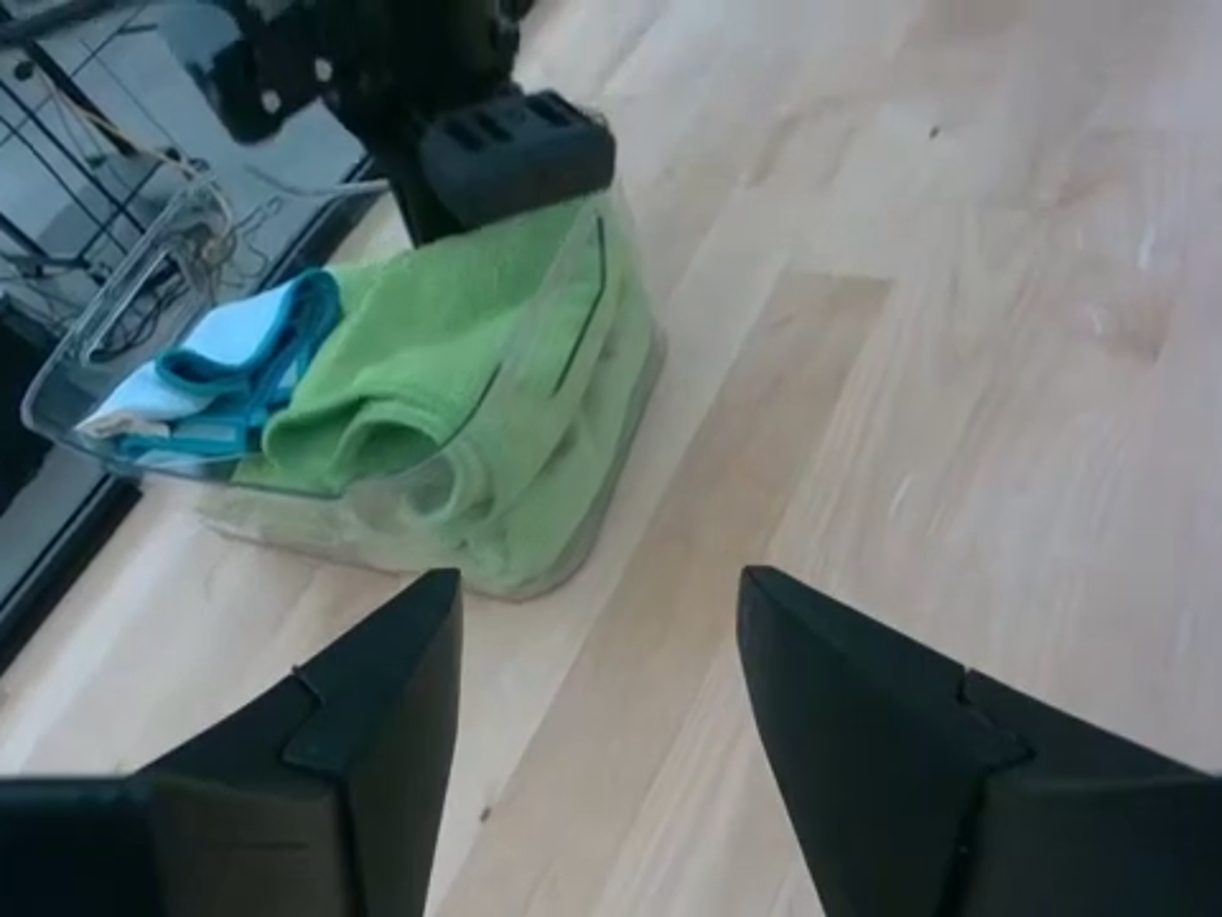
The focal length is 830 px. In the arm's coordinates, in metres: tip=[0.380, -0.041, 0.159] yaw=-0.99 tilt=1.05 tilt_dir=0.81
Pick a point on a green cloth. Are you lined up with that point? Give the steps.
Green cloth: at (456, 419)
Where the gripper would land if lowered straight down: (787, 875)
Offset right in the picture: about -0.062 m
Offset up in the picture: about 0.111 m
Picture right, in the arm's axes = (cos(yaw), sin(yaw)) = (cos(-0.99), sin(-0.99)) = (0.549, -0.836)
Picture up, in the arm's axes = (-sin(yaw), cos(yaw)) = (0.836, 0.549)
Move = offset right * picture right + offset up * picture up = -0.062 * (0.549, -0.836) + 0.111 * (0.836, 0.549) = (0.059, 0.113) m
Target = tip + move = (0.380, -0.041) + (0.059, 0.113) = (0.439, 0.072) m
Length of the move = sqrt(0.059^2 + 0.113^2) = 0.127 m
Lined up (within 0.02 m)? 0.127 >= 0.02, so no
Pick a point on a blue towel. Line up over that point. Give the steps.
Blue towel: at (192, 406)
Where the gripper would land if lowered straight down: (787, 875)
Offset right in the picture: about -0.198 m
Offset up in the picture: about 0.179 m
Picture right, in the arm's axes = (cos(yaw), sin(yaw)) = (cos(-0.99), sin(-0.99)) = (0.549, -0.836)
Picture up, in the arm's axes = (-sin(yaw), cos(yaw)) = (0.836, 0.549)
Move = offset right * picture right + offset up * picture up = -0.198 * (0.549, -0.836) + 0.179 * (0.836, 0.549) = (0.041, 0.264) m
Target = tip + move = (0.380, -0.041) + (0.041, 0.264) = (0.421, 0.223) m
Length of the move = sqrt(0.041^2 + 0.264^2) = 0.267 m
Lined up already (within 0.02 m)? 0.267 >= 0.02, so no
